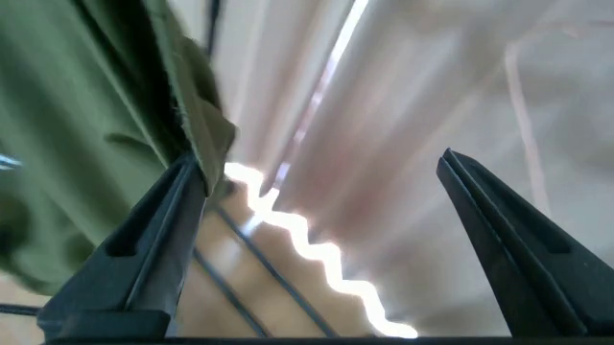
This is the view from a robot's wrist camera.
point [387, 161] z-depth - 68.2 cm
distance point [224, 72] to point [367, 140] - 41.7 cm
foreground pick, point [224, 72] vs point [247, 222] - Point [224, 72]
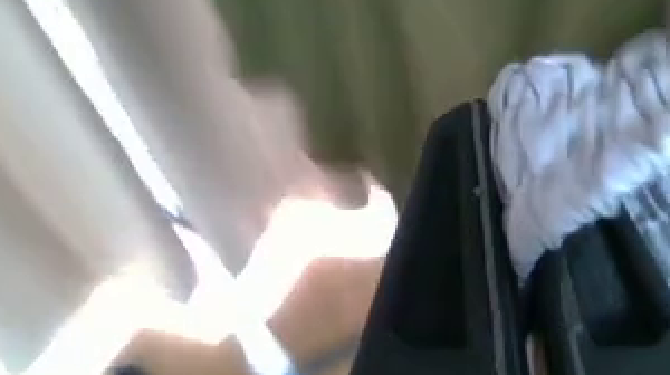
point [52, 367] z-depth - 94.2 cm
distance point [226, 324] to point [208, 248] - 12.5 cm
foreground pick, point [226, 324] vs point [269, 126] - Point [269, 126]
